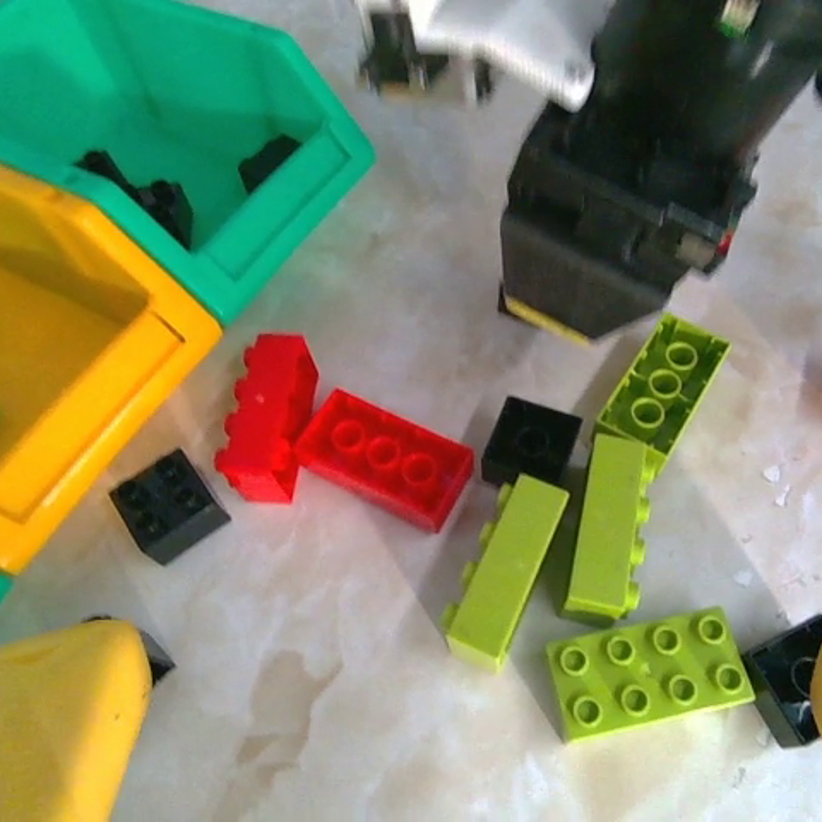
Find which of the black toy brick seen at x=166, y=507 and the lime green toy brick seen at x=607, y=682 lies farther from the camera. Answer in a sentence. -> Of the two, the black toy brick seen at x=166, y=507 and the lime green toy brick seen at x=607, y=682, the farther is the black toy brick.
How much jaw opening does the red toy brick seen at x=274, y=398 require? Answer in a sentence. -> The span of the red toy brick seen at x=274, y=398 from edge to edge is 1.1 inches.
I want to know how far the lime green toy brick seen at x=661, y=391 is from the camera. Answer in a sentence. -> The distance between the camera and the lime green toy brick seen at x=661, y=391 comes out to 11.1 inches.
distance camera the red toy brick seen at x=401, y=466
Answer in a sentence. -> The distance from the camera to the red toy brick seen at x=401, y=466 is 10.3 inches.
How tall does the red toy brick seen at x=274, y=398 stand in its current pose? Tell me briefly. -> The red toy brick seen at x=274, y=398 stands 1.2 inches high.
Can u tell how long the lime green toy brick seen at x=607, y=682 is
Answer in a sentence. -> The longest visible dimension of the lime green toy brick seen at x=607, y=682 is 2.5 inches.
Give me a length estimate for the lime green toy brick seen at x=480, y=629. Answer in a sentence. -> The maximum extent of the lime green toy brick seen at x=480, y=629 is roughly 2.6 inches.
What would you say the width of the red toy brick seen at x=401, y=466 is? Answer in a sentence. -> The real-world width of the red toy brick seen at x=401, y=466 is close to 1.3 inches.
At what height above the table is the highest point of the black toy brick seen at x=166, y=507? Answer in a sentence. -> Measured up from the table, the highest point of the black toy brick seen at x=166, y=507 is at 0.9 inches.
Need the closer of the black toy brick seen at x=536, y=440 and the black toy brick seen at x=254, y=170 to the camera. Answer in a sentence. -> Of the black toy brick seen at x=536, y=440 and the black toy brick seen at x=254, y=170, the shallower in depth is the black toy brick seen at x=536, y=440.
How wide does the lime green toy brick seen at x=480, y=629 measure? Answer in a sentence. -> Measured across, the lime green toy brick seen at x=480, y=629 comes to 0.8 inches.
